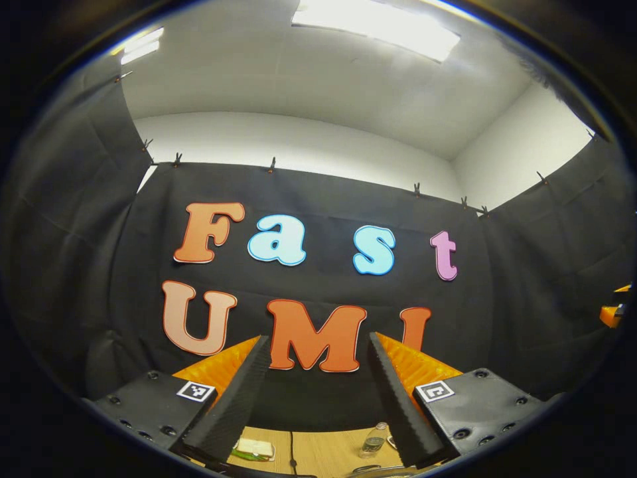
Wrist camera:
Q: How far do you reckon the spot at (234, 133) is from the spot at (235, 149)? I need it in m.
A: About 0.30 metres.
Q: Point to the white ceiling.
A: (324, 85)
